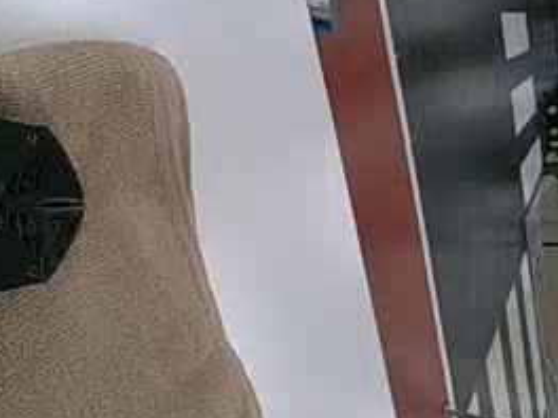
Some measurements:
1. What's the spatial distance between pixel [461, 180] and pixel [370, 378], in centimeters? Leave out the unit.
338
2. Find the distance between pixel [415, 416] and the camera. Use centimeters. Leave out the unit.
269
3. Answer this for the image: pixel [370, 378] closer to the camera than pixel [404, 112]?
Yes
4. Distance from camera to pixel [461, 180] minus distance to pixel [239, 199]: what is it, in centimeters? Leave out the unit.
324
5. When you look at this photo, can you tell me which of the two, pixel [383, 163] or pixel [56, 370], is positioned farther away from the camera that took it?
pixel [383, 163]
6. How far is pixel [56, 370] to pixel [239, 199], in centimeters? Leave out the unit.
14
